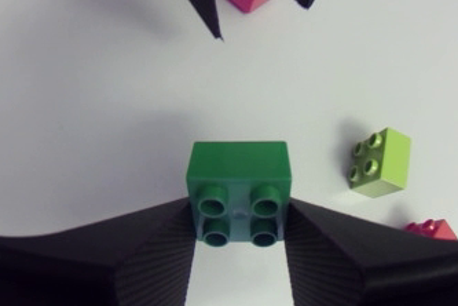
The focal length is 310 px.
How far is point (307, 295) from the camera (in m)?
0.068
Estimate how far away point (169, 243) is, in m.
0.075
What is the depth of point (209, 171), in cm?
10.0
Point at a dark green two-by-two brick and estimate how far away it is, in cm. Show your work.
Position in the image: (240, 189)
Opposite edges: (189, 193), (289, 193)
Apparent size = 289 - 189 = 100 px
Actual size ≈ 3.3 cm
Distance from the camera = focal length · actual size / apparent size = 310 · 3.3 / 100 = 10.2 cm
